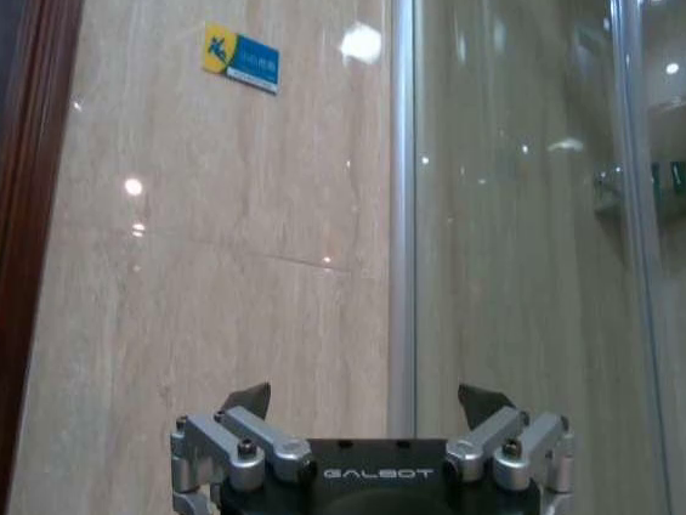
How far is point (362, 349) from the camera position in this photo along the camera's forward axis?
67.2 centimetres

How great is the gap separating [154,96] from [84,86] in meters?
0.087

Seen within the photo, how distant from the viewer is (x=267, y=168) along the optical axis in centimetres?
64.3

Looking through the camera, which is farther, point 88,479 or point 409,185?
point 409,185

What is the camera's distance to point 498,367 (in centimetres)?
53.3

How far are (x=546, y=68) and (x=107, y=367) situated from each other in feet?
2.138

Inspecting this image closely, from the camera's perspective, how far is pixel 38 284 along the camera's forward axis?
46.4 centimetres

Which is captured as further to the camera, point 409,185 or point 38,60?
point 409,185

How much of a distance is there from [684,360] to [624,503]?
11.5 cm

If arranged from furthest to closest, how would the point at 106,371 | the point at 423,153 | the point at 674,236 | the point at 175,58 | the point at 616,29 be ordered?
1. the point at 423,153
2. the point at 175,58
3. the point at 106,371
4. the point at 616,29
5. the point at 674,236

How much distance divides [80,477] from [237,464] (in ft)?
1.572

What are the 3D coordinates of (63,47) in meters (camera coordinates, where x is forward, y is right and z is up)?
(0.513, -0.362, 0.203)

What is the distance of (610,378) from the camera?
399 millimetres

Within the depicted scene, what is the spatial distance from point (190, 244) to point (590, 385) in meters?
0.521

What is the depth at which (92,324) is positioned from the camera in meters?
0.500

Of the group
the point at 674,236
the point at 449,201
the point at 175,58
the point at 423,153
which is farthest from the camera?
the point at 423,153

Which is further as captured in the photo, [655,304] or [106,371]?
[106,371]

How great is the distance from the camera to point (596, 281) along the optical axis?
428 millimetres

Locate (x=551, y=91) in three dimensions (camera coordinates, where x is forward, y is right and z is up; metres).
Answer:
(0.522, 0.277, 0.165)

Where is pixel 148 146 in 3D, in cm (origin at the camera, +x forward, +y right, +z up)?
(56.3, -27.6, 11.9)

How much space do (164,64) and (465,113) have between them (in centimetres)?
48.1

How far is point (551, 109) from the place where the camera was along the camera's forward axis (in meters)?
0.517

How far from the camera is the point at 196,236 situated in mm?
575
